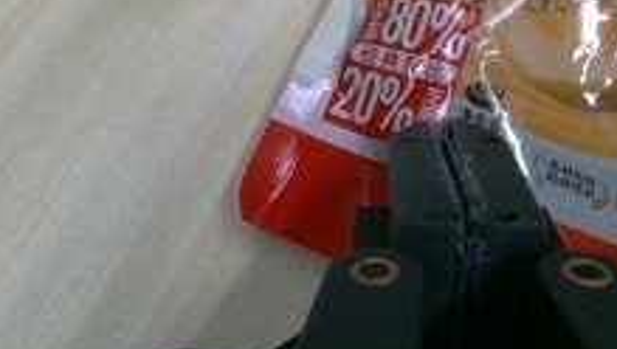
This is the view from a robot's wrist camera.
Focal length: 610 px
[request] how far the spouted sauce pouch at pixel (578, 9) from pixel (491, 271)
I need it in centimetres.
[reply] about 6.8 cm
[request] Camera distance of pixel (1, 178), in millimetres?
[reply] about 127 mm
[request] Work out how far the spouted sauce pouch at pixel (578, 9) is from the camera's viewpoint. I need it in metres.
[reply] about 0.113 m
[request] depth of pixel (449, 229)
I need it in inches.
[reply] about 2.9 in
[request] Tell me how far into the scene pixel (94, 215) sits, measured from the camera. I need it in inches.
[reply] about 4.9 in
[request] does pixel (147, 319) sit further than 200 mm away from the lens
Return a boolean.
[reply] false
